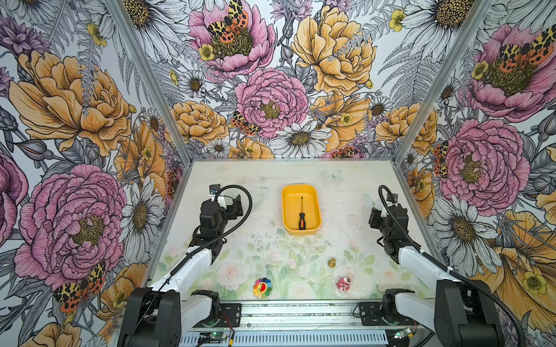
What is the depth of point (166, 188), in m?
1.064
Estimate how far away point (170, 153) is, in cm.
109.5
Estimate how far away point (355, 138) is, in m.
1.177
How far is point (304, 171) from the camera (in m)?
1.199
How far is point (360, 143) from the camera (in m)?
1.203
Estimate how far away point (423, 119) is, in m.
1.046
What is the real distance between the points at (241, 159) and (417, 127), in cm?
94.1
